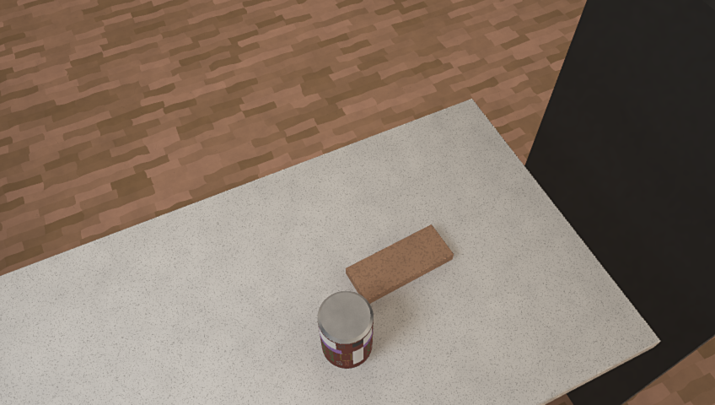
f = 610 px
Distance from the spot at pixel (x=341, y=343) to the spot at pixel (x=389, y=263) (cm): 19.4
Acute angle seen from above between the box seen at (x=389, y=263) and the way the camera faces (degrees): 61
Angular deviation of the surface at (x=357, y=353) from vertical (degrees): 0
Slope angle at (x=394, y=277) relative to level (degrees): 0
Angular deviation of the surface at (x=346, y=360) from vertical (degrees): 0
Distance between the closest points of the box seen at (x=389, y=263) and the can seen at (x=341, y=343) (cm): 3.0
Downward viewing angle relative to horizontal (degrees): 57
